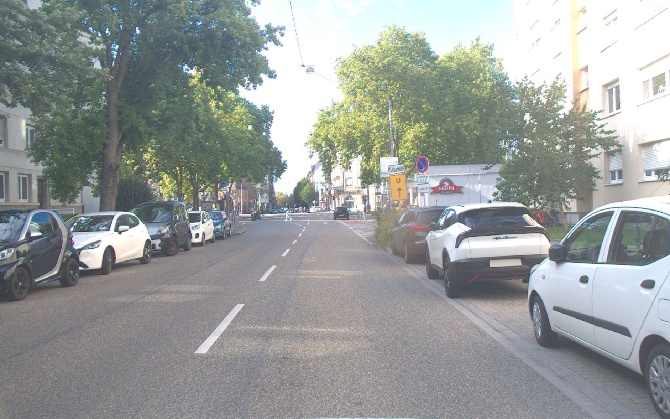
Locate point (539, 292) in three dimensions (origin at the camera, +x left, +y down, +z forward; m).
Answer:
(-2.33, 0.90, 6.54)

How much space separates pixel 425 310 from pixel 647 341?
14.8ft

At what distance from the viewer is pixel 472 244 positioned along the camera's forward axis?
937 cm

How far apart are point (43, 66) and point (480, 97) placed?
46565 mm

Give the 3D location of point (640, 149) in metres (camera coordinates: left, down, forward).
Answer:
(-11.63, -2.18, 21.76)

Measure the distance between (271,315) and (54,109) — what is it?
32.3ft

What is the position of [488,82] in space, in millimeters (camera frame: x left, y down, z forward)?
(-15104, -11917, 56243)

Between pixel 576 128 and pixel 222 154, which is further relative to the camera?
pixel 222 154

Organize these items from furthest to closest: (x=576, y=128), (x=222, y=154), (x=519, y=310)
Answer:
(x=222, y=154)
(x=576, y=128)
(x=519, y=310)

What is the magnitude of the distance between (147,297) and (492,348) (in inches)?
239

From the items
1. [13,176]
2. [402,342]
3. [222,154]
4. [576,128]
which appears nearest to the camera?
[402,342]

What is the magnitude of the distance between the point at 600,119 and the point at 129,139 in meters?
21.9

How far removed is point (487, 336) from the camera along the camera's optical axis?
6.88 m

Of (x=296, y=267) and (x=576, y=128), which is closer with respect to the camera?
(x=296, y=267)

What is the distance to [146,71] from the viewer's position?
26.7 metres

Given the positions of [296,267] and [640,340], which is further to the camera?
[296,267]

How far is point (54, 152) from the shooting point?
975 inches

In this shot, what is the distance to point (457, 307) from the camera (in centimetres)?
902

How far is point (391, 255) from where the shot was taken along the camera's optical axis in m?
19.2

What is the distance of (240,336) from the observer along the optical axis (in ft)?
22.4

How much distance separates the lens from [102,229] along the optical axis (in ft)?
47.6

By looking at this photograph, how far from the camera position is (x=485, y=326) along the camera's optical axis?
24.9ft

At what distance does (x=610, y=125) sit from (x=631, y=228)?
71.7ft
